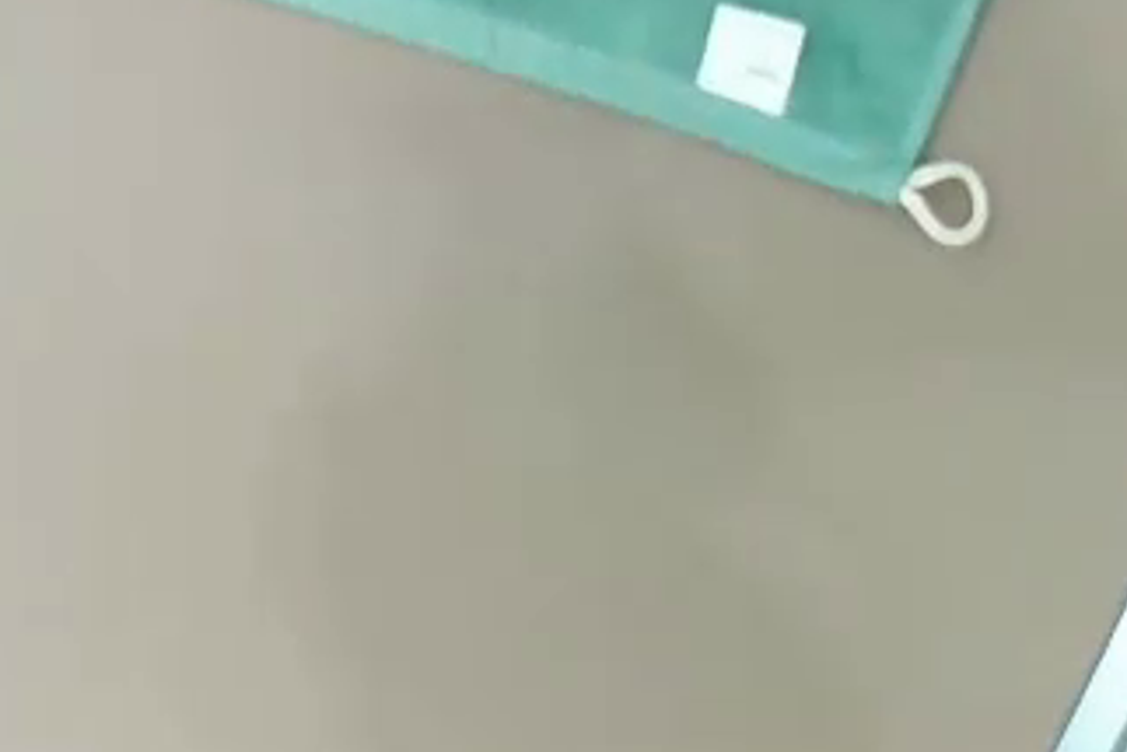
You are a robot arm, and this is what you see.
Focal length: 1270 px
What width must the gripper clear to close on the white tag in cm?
3

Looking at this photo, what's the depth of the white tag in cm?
43

